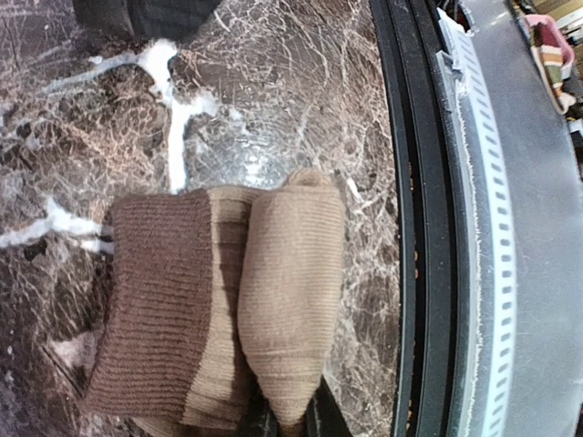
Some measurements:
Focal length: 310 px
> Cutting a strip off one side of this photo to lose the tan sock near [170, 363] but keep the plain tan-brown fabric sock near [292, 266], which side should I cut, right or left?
Left
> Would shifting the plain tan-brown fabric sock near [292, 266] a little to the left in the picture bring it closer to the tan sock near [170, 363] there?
Yes
